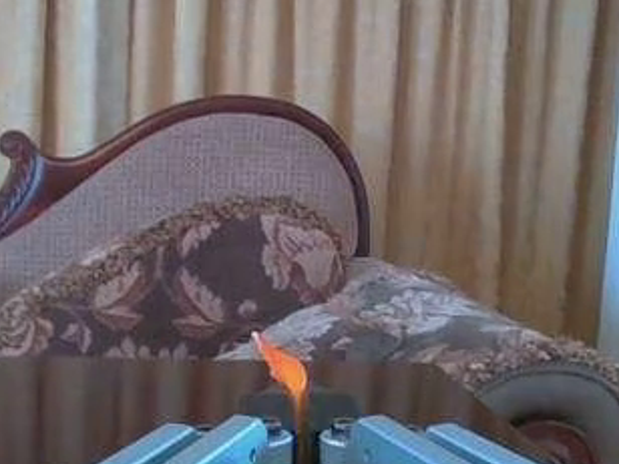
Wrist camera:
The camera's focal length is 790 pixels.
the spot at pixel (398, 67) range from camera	241 cm
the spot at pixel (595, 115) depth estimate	257 cm
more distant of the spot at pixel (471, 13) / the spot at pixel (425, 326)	The spot at pixel (471, 13)
